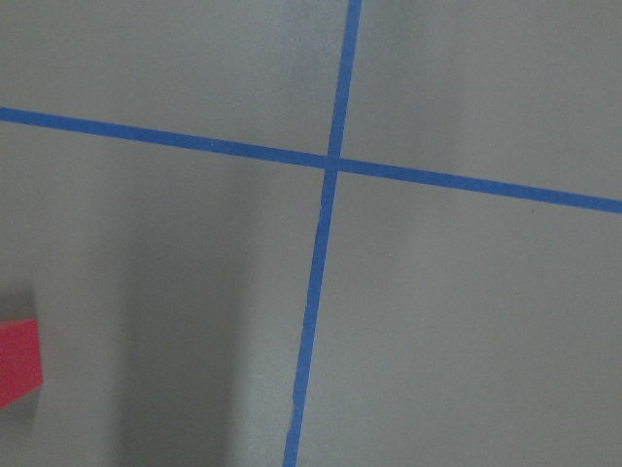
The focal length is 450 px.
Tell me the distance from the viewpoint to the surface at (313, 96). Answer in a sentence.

From where the picture was taken, the surface at (313, 96) is about 13.8 inches away.

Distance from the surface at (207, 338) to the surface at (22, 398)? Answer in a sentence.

The 3D distance between the surface at (22, 398) and the surface at (207, 338) comes to 5.8 inches.

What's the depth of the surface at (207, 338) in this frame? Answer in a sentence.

The range from the camera to the surface at (207, 338) is 13.6 inches.

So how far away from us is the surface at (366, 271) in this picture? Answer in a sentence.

From the look of it, the surface at (366, 271) is 13.8 inches from the camera.

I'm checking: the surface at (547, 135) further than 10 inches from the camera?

Yep

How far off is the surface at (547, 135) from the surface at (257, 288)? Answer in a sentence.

The distance of the surface at (257, 288) from the surface at (547, 135) is about 10.3 inches.

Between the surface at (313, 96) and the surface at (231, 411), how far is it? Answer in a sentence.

The distance from the surface at (231, 411) to the surface at (313, 96) is 9.9 inches.

